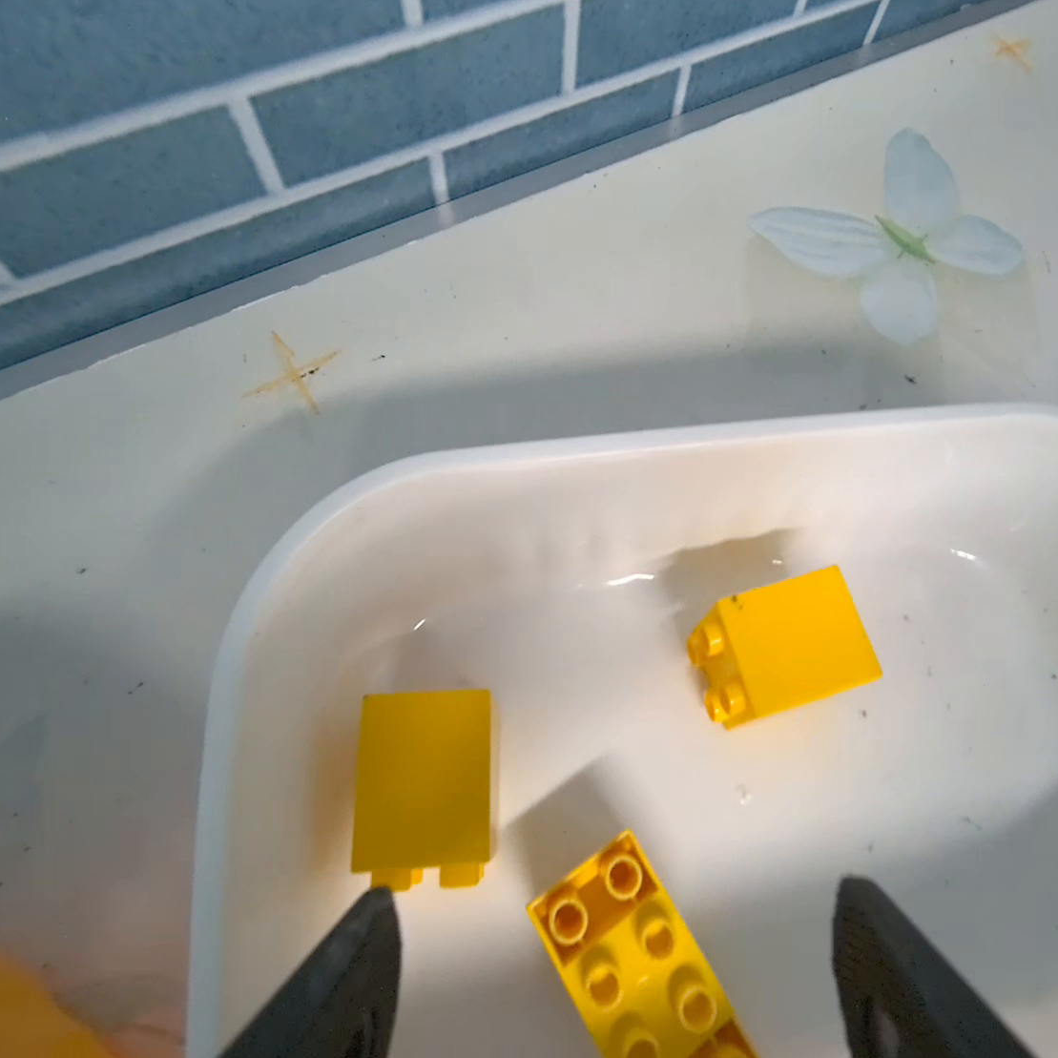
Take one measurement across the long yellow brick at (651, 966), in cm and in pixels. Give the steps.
True span ≈ 3.1 cm
Opposite edges: (577, 1007), (696, 942)
Span in the image = √((696 − 577)² + (1007 − 942)²) = 136 px
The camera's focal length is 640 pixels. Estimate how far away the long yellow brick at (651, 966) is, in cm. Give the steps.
Depth = focal length × true span ÷ span in the image = 640 × 3.1 ÷ 136 = 14.6 cm
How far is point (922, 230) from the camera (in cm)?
28.3
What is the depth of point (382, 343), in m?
0.238
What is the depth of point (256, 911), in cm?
12.7
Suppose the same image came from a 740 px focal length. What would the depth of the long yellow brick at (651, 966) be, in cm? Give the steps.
Depth = focal length × true span ÷ span in the image = 740 × 3.1 ÷ 136 = 16.9 cm
